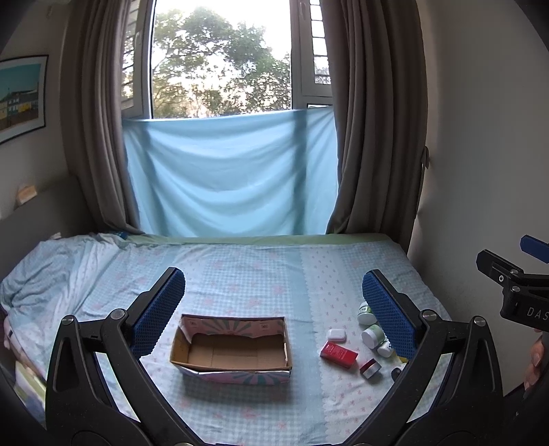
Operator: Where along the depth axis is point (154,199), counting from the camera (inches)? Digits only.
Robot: 48.6
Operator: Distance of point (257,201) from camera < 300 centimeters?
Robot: Yes
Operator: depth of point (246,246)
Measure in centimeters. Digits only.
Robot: 100.2
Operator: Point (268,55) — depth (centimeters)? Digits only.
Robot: 92.7
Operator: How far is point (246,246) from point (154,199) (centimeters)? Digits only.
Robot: 73.7
